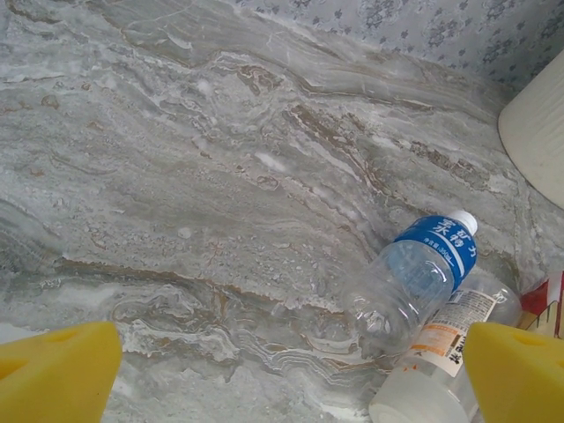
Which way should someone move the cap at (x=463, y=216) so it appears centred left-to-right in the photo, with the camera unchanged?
left
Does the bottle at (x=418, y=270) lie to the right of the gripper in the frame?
yes
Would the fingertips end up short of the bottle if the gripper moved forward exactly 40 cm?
no
